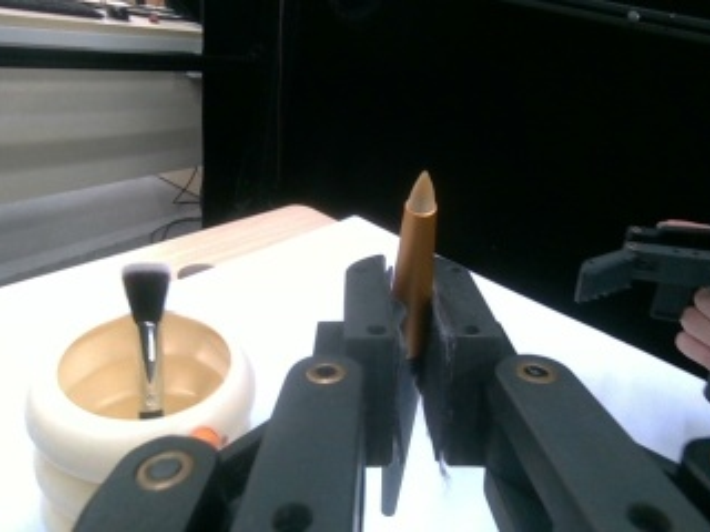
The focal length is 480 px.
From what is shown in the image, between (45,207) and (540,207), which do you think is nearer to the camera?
(540,207)

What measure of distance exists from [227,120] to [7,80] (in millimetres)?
551

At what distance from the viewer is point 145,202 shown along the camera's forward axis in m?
1.932

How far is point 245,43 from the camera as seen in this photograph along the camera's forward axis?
130.8 centimetres

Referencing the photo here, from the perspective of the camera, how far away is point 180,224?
1972 millimetres

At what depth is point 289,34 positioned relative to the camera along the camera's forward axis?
1.354 m

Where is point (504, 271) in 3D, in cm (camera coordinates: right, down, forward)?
(39.6, 1.5, 126.9)

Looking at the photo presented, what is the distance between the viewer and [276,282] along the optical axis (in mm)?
492

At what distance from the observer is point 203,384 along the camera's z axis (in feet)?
0.930

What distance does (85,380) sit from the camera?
24.7 cm

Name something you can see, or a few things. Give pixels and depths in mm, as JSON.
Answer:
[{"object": "slim brush", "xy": [416, 260], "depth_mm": 89}]

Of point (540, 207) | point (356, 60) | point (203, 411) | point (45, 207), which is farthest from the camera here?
point (45, 207)

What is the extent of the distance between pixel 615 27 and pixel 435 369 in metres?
1.161

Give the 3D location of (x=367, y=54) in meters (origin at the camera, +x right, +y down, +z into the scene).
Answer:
(0.033, -0.589, 1.333)

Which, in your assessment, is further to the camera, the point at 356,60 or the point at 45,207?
the point at 45,207

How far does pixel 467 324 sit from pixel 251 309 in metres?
0.383

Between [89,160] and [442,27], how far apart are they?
3.687 ft

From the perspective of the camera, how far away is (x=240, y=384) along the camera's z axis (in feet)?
0.759
